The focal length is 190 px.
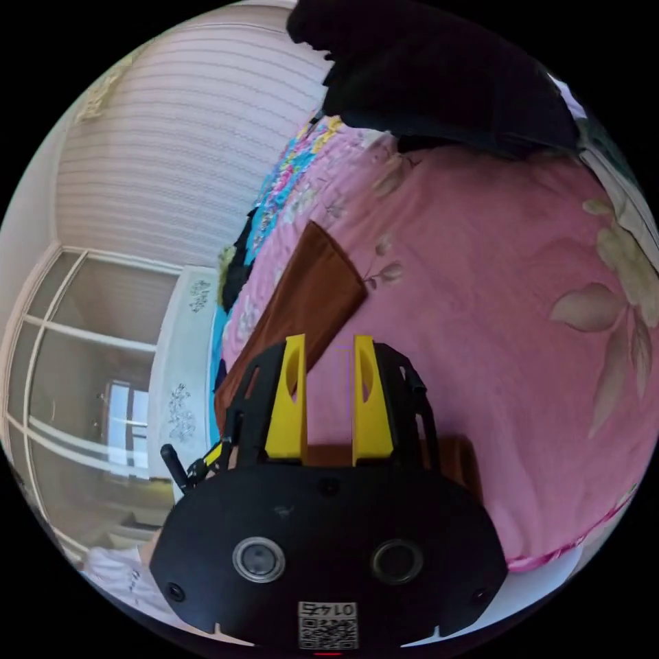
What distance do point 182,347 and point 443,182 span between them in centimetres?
167.1

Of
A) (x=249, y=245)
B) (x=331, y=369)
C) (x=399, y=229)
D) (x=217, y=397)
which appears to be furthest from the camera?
(x=249, y=245)

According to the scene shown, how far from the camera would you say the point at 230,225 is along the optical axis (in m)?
1.40

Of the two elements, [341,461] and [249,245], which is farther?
[249,245]

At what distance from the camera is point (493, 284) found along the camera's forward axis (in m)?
0.10

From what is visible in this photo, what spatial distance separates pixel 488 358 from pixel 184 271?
2197 mm

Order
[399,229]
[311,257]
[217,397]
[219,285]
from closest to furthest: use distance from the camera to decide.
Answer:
[399,229], [311,257], [217,397], [219,285]

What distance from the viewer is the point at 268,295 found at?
1.476 ft

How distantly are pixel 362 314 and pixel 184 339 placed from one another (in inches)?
62.54

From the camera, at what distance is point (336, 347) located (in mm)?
209

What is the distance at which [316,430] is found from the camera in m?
0.22

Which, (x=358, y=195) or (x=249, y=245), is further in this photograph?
(x=249, y=245)

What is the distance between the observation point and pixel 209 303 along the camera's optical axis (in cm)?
149.9

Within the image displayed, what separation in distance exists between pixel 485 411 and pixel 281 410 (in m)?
0.12

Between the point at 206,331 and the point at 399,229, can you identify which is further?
the point at 206,331

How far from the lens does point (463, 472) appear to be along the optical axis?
8.8cm

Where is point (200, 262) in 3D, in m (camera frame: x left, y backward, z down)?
(1.326, -1.605, -0.754)

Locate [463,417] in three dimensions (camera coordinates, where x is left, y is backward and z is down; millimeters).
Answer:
(-84, -99, 50)

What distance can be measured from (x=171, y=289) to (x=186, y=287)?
223mm

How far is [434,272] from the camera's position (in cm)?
13.1

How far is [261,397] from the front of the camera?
0.250ft

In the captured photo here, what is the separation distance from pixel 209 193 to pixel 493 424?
1890 millimetres

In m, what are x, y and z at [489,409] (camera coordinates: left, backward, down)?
(-0.095, -0.088, 0.043)
